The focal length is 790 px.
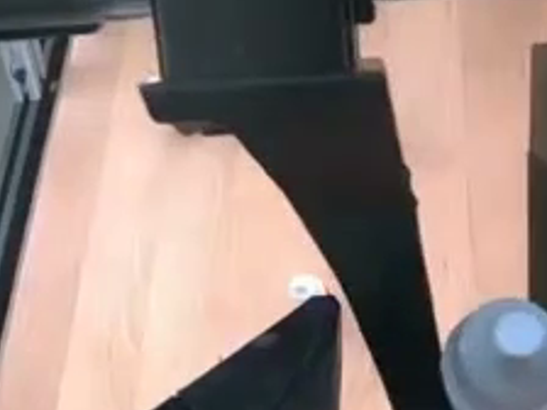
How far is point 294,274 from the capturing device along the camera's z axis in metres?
0.452

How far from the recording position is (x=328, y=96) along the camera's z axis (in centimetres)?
9.9

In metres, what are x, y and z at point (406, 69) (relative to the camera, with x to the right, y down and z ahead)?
(0.084, -0.084, 0.488)

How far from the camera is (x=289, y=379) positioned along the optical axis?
8.4 cm

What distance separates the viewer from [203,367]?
17.60 inches

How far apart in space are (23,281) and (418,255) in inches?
17.50

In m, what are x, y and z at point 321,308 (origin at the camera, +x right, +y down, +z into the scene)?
(0.007, 0.014, 0.104)

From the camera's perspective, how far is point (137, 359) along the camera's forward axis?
463mm

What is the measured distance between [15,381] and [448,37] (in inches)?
13.01

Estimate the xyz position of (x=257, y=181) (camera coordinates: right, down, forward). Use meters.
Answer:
(-0.007, -0.014, 0.489)

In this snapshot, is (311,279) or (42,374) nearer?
(311,279)

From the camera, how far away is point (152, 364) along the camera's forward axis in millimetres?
458

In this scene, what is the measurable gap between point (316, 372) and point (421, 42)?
42.9 centimetres

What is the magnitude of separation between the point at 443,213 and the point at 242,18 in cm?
35.2

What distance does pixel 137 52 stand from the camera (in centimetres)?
57.2

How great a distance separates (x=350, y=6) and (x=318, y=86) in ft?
0.036

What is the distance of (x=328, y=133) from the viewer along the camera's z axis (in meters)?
0.102

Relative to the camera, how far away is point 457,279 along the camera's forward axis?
41.6 centimetres

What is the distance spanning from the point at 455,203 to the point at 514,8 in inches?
5.46
